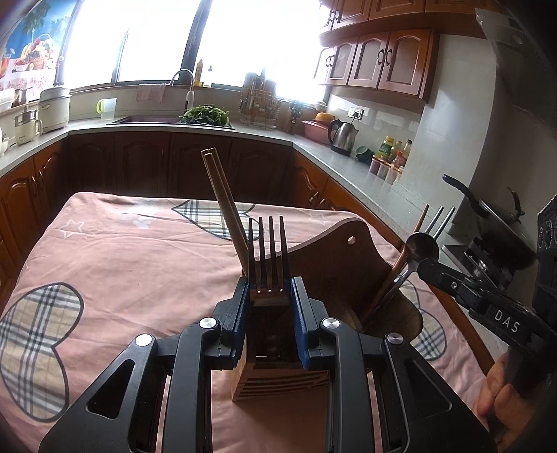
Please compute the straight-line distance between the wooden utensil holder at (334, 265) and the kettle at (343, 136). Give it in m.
1.386
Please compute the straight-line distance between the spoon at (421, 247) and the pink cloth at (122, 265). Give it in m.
0.375
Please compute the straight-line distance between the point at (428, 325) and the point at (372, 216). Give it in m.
0.413
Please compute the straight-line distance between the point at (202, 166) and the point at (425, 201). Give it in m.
1.160
